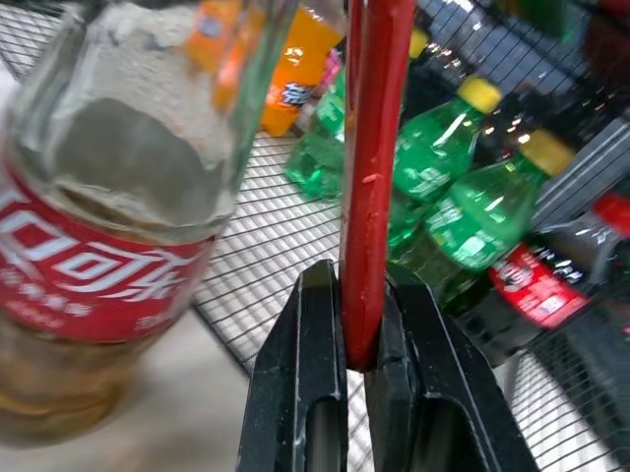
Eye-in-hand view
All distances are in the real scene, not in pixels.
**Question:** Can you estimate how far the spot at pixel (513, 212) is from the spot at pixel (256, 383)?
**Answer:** 247 millimeters.

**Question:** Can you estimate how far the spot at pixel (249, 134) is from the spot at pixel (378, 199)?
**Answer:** 50 millimeters.

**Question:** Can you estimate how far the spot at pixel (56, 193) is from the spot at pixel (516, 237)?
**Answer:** 267 millimeters.

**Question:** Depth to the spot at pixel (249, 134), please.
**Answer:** 100 millimeters.

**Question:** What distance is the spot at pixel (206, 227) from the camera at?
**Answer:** 101 millimeters.

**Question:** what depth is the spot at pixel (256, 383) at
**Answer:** 62 millimeters.

